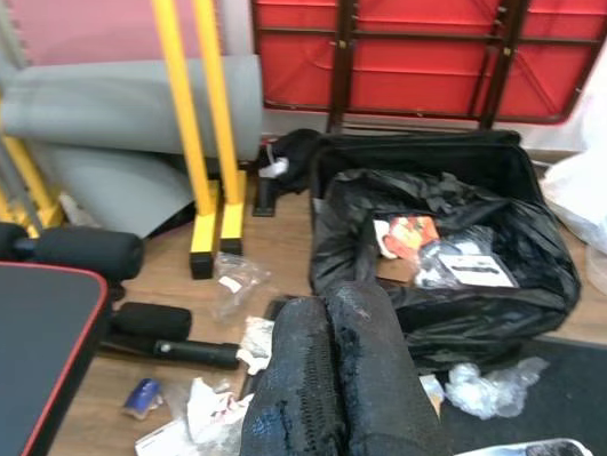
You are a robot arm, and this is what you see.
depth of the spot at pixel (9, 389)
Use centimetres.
I'd say 45.3 cm.
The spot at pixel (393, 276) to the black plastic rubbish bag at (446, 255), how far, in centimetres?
Approximately 13.1 cm.
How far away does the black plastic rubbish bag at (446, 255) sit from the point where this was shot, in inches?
Roughly 38.5 in.
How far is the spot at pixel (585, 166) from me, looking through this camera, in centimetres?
119.1 cm, roughly.
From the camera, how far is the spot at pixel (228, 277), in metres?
Estimated at 1.086 m.
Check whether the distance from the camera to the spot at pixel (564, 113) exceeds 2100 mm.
No.
